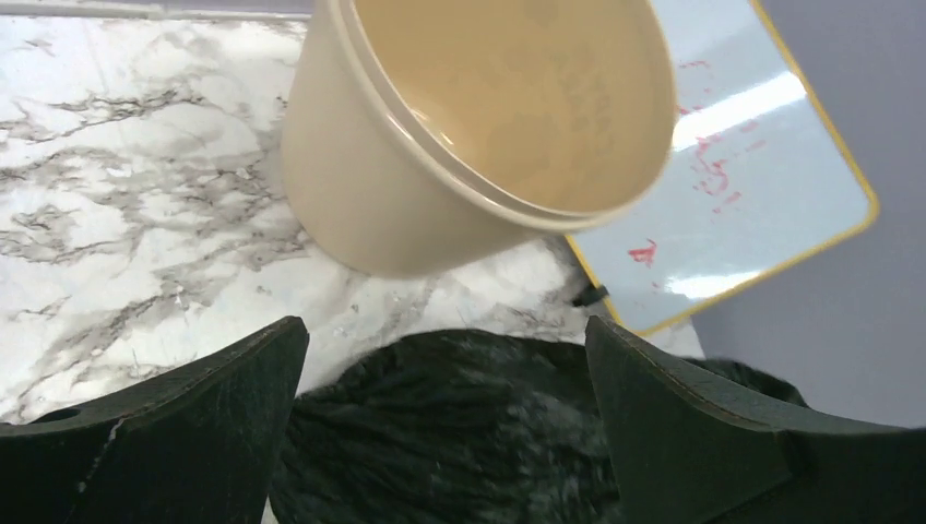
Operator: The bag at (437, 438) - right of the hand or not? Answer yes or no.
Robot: no
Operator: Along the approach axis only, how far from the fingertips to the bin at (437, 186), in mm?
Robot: The axial distance from the jaws to the bin at (437, 186) is 101 millimetres.
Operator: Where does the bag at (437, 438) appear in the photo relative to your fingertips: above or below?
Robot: The bag at (437, 438) appears below the fingertips in the photo.
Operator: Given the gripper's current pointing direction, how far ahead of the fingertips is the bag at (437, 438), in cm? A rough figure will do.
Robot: The remaining forward travel before the fingers are even with the bag at (437, 438) is 4 centimetres.
